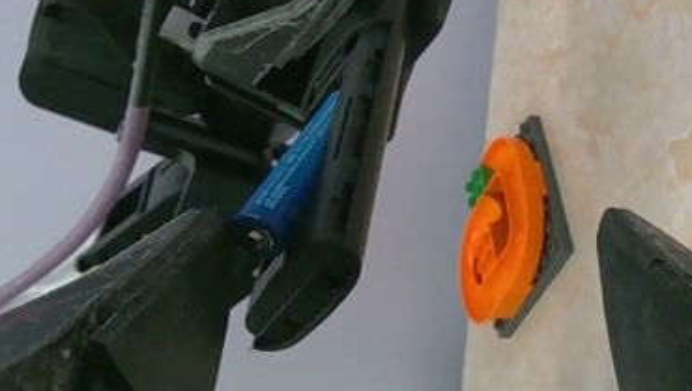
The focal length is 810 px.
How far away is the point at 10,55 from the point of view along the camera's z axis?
28.52 inches

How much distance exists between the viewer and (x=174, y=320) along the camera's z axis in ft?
0.40

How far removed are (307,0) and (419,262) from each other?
62.8 centimetres

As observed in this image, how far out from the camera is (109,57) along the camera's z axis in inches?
12.68

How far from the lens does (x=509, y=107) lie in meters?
0.70

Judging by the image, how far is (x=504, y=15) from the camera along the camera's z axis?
0.73 metres

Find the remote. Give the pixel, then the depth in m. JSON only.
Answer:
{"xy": [373, 109], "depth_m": 0.156}

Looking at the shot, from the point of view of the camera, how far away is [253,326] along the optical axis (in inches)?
6.18

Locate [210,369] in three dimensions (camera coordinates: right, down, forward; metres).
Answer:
(-0.022, 0.029, 0.142)

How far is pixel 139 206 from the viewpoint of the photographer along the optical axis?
36.8 cm

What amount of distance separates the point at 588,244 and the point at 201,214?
0.44 meters

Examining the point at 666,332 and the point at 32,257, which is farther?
the point at 32,257

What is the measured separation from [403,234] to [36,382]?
28.41 inches

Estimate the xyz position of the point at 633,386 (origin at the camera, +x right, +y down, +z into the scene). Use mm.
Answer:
(45, 30, 126)

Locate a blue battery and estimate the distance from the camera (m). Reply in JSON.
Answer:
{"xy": [292, 178], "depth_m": 0.152}

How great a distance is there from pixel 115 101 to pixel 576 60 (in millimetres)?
360

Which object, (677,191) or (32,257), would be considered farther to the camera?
(32,257)

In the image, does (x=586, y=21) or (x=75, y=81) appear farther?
(x=586, y=21)

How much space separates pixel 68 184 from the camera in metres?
0.74
